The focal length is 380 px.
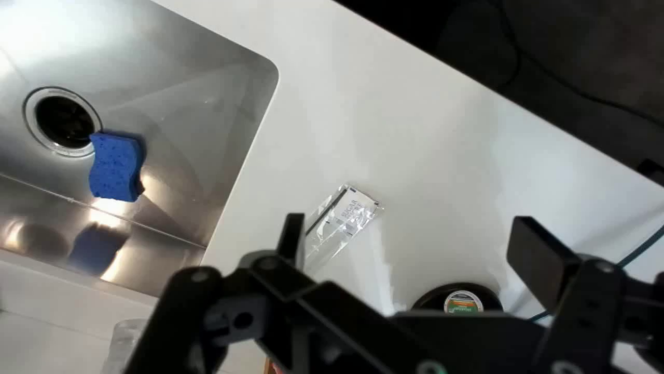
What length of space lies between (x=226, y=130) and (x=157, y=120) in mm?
107

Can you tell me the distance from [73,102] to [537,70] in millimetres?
1251

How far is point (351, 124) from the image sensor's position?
433 mm

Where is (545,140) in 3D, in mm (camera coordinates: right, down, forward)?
(244, -55, 444)

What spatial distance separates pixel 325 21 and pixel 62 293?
54.2cm

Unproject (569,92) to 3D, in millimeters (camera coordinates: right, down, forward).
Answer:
(766, -313, 1250)

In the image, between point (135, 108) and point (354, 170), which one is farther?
point (135, 108)

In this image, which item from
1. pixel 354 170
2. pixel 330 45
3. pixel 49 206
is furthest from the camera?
pixel 49 206

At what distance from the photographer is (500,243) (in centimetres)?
52.1

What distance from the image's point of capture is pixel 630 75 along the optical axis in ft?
4.010

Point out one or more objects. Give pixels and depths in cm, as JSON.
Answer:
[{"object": "white counter", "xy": [415, 135], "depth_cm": 44.0}]

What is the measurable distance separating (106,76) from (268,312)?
1.881 ft

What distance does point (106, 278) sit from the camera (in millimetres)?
596

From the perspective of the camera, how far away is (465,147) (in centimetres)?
44.8

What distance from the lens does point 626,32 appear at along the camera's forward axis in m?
1.169

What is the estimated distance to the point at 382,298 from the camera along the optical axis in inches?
22.56

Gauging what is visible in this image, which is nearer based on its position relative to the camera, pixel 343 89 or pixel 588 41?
pixel 343 89

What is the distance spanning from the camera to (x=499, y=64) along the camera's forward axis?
3.988 feet
